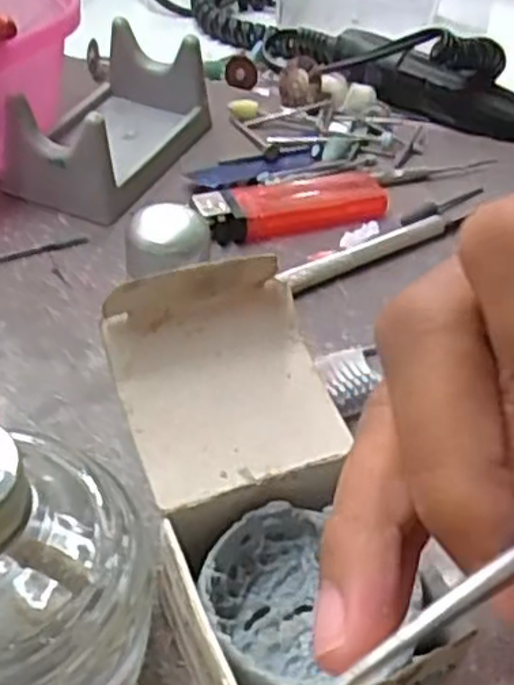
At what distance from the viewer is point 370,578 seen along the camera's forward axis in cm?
13.4

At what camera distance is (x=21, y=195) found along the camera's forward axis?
0.343m

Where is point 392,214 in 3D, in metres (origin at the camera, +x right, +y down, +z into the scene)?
(0.056, -0.053, 0.349)

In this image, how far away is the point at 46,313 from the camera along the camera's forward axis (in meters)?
0.295

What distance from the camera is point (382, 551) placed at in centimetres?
13.7

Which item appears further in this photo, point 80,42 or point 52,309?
point 80,42

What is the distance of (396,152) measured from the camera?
0.387 metres

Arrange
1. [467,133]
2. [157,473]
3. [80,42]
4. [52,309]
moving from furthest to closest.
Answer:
1. [80,42]
2. [467,133]
3. [52,309]
4. [157,473]

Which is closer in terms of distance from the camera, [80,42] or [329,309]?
[329,309]

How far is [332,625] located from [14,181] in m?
0.262

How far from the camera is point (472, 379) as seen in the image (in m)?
0.132

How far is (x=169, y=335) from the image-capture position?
0.212 meters

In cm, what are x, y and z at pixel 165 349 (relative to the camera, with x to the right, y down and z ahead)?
(-2.3, 0.2, 21.1)

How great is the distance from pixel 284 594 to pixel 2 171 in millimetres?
222

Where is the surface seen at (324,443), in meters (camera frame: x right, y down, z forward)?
(0.017, 0.026, 0.210)

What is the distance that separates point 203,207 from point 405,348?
0.207 meters

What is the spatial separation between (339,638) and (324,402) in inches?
3.64

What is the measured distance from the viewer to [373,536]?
0.138 metres

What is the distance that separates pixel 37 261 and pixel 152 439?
0.450ft

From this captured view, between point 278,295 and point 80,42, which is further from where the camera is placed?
point 80,42

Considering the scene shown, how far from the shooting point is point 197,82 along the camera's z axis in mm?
385

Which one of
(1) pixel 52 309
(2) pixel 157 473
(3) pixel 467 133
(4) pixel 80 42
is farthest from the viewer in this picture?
(4) pixel 80 42
